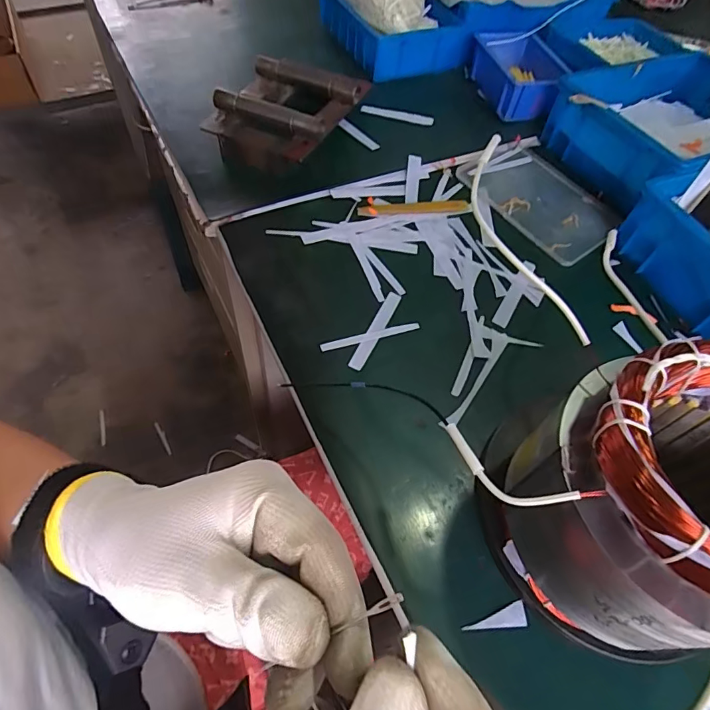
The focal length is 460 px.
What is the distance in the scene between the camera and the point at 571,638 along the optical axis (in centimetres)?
31.5

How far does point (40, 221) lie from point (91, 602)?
1732mm

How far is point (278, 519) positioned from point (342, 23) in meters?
0.77

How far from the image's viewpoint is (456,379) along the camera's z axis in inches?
16.64

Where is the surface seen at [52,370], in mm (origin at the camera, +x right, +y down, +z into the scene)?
(-828, 43, 1269)

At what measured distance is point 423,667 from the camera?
132 mm

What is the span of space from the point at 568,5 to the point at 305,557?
2.858ft

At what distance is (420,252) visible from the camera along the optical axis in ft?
1.66

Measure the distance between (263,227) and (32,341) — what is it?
1.15m

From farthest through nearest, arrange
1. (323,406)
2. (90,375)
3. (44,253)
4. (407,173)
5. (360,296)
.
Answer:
(44,253), (90,375), (407,173), (360,296), (323,406)

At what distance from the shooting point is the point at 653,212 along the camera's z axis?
489 millimetres

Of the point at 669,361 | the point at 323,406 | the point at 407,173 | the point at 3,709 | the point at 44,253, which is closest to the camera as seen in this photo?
the point at 3,709

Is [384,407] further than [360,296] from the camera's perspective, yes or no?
No

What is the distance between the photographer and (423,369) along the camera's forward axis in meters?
0.43

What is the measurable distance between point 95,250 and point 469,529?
1.56 m

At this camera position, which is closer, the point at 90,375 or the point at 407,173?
the point at 407,173

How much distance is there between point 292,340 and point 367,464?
5.15 inches

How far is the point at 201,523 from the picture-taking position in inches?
7.03

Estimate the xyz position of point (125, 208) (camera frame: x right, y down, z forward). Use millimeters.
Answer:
(-785, -501, 1588)

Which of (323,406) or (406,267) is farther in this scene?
(406,267)

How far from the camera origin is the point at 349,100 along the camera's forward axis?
57.5cm

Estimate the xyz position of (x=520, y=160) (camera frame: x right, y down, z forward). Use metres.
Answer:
(0.216, -0.253, 0.606)

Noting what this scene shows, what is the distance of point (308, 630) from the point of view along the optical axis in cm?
14.7
